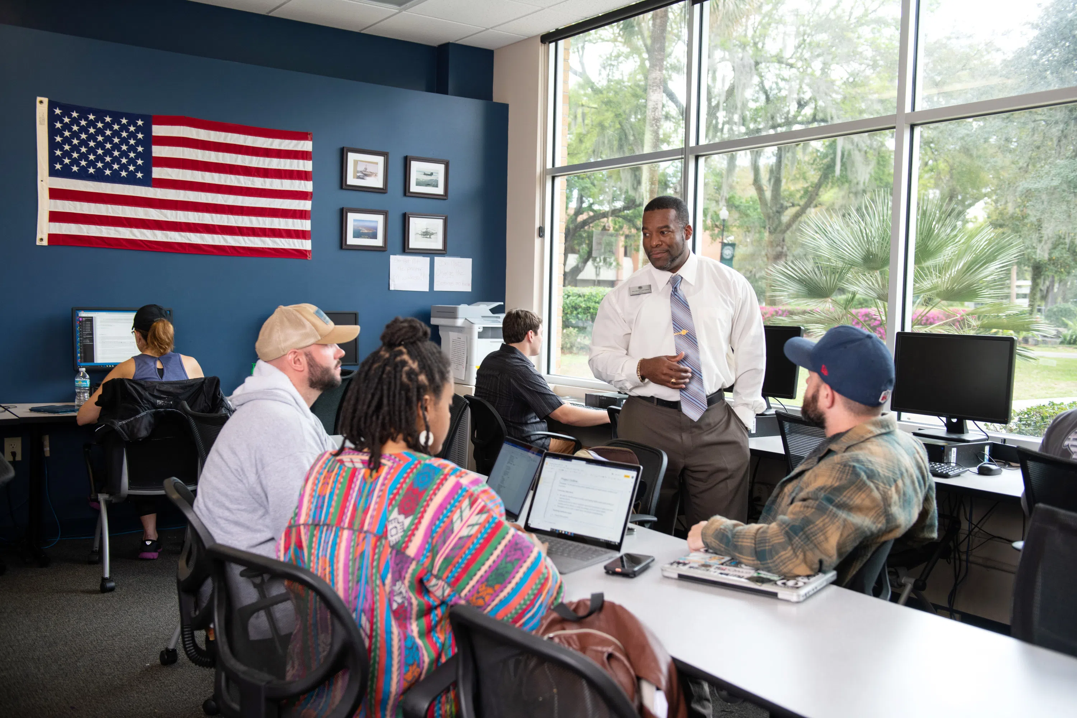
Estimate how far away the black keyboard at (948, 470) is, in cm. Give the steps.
Edge pixels: (929, 467), (968, 469)
Actual size ≈ 15.4 cm
Apparent size = √((968 - 929)² + (469 - 467)²) = 39 px
Focal length ≈ 810 px
Distance from the camera = focal length × actual size / apparent size = 810 × 15.4 / 39 = 319.8 cm
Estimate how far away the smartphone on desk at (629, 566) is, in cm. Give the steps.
Edge pixels: (603, 567), (654, 559)
Actual size ≈ 12.5 cm
Apparent size = √((654 - 603)² + (567 - 559)²) = 52 px
Distance from the camera = focal length × actual size / apparent size = 810 × 12.5 / 52 = 194.7 cm
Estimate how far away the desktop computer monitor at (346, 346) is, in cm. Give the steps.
Edge pixels: (342, 311), (342, 366)
Actual size ≈ 37.7 cm
Apparent size = 366 - 311 = 55 px
Distance from the camera = focal length × actual size / apparent size = 810 × 37.7 / 55 = 555.2 cm
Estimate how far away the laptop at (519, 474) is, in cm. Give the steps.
Edge pixels: (540, 448), (509, 520)
Actual size ≈ 23.0 cm
Apparent size = √((540 - 509)² + (520 - 448)²) = 78 px
Distance from the camera = focal length × actual size / apparent size = 810 × 23.0 / 78 = 238.8 cm
